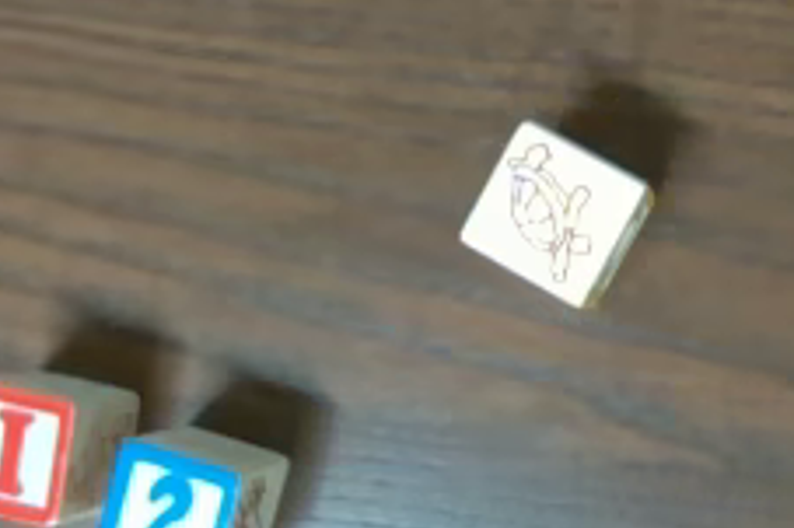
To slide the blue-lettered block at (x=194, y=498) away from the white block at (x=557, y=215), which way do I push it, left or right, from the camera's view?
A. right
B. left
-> B.
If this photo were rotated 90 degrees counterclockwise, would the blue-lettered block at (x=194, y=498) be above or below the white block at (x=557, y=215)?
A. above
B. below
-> B.
